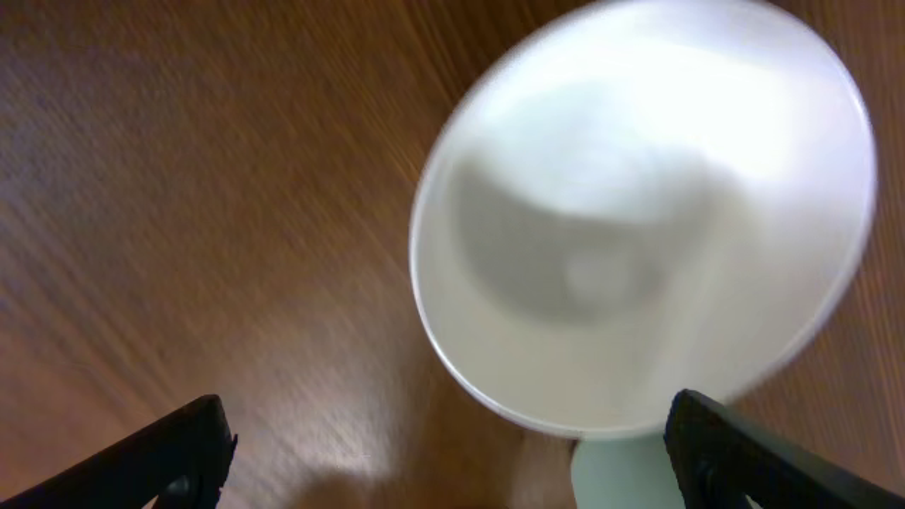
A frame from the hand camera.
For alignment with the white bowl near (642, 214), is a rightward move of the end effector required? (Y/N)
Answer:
Y.
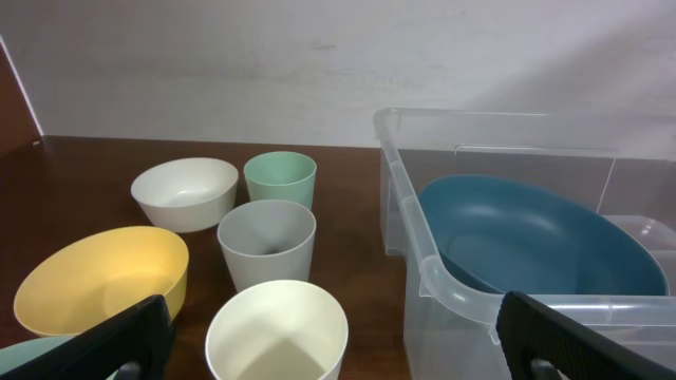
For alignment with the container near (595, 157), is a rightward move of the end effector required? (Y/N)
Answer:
Y.
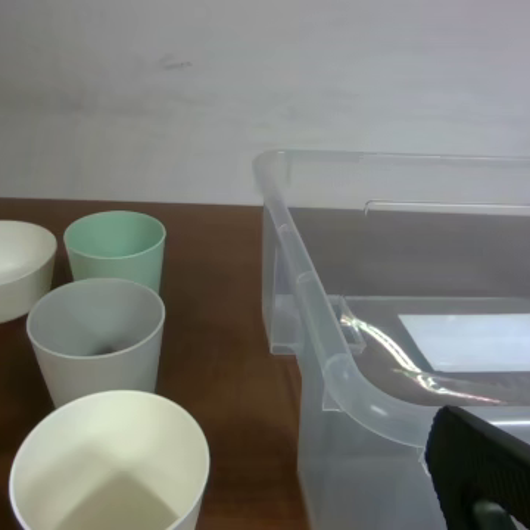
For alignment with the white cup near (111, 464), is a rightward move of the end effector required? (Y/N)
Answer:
N.
